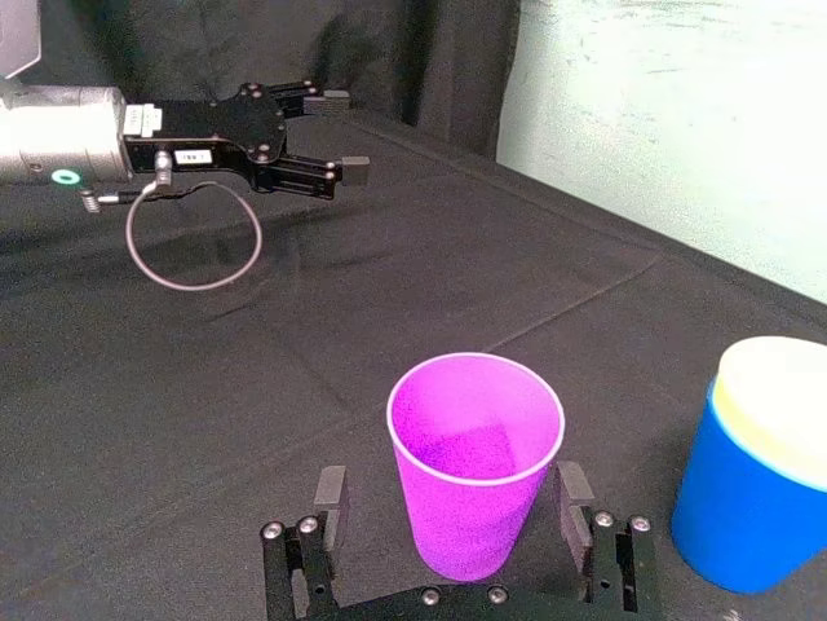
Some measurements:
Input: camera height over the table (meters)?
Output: The camera is at 0.219 m.
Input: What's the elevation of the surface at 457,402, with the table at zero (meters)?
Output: It's 0.058 m up.
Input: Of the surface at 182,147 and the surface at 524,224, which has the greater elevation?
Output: The surface at 182,147 is higher.
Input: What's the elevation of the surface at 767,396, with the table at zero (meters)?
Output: It's 0.095 m up.
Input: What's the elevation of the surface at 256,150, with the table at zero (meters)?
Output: It's 0.113 m up.
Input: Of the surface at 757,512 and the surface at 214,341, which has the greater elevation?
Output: The surface at 757,512 is higher.
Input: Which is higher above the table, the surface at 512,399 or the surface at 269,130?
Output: The surface at 269,130 is higher.
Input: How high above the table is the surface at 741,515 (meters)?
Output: Its height is 0.053 m.
